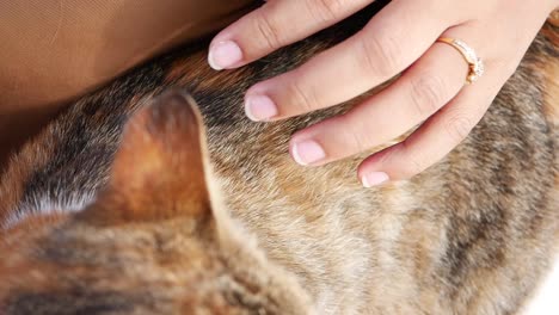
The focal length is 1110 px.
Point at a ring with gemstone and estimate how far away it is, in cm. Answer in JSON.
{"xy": [468, 57], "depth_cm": 39.7}
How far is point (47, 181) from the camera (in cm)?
39.5
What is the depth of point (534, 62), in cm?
44.6
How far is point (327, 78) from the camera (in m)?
0.375
